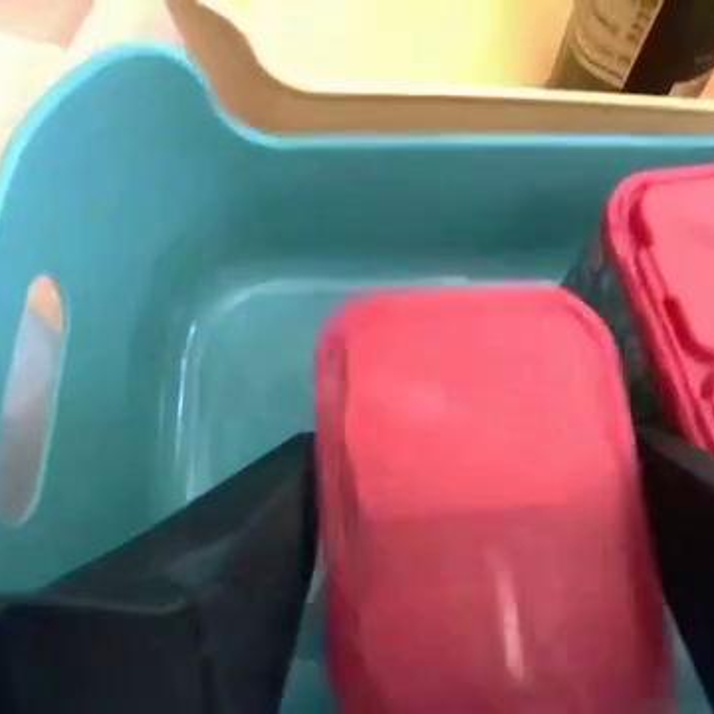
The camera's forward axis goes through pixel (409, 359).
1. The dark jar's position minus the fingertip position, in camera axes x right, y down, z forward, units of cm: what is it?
(5.6, -10.4, 6.9)
